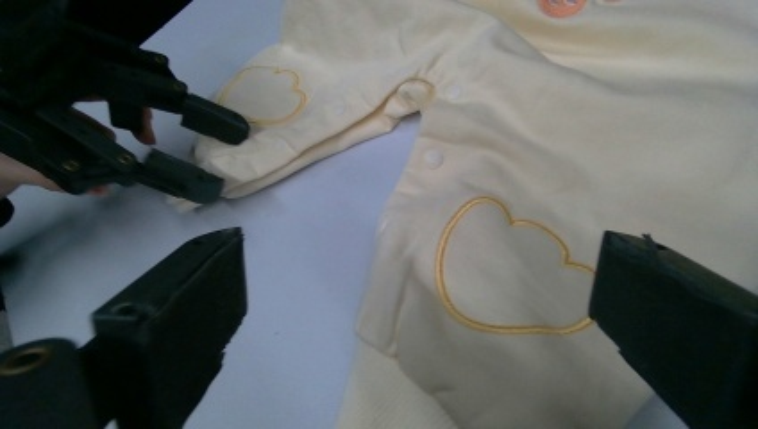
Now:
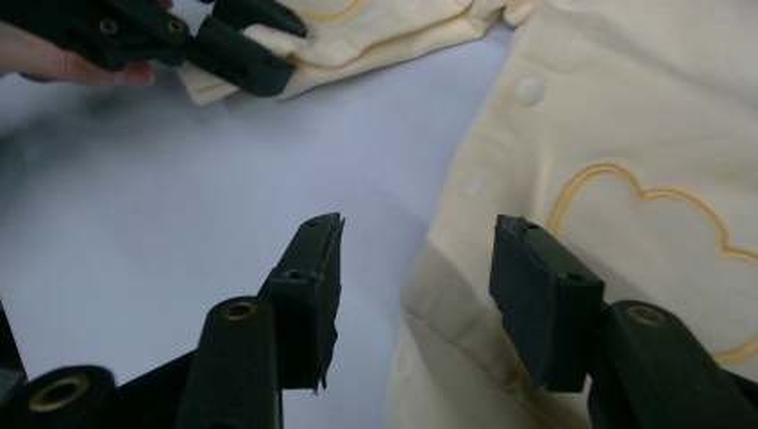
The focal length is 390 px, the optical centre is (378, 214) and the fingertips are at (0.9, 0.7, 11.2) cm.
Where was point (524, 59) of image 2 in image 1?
[427, 137]
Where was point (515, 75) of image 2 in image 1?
[422, 149]
